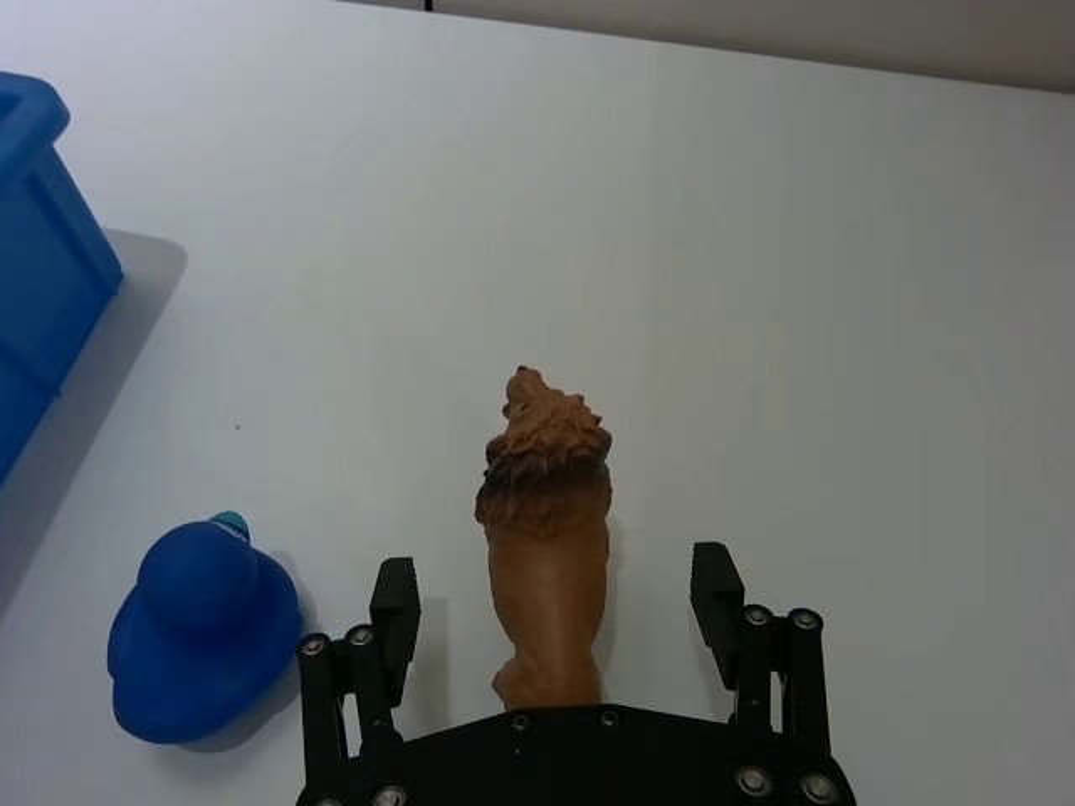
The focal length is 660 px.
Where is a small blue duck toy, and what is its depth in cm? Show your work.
Position in the image: (199, 630)
Endpoints: (140, 572), (251, 706)
Size in pixels = √((251 − 140)² + (706 − 572)²) = 174 px
Physical size ≈ 4.3 cm
Distance = focal length × physical size / size in pixels = 660 × 4.3 / 174 = 16.3 cm
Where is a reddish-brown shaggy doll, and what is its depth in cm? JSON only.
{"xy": [546, 523], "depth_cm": 15.1}
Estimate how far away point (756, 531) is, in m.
0.216
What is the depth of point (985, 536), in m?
0.221
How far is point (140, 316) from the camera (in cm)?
24.7
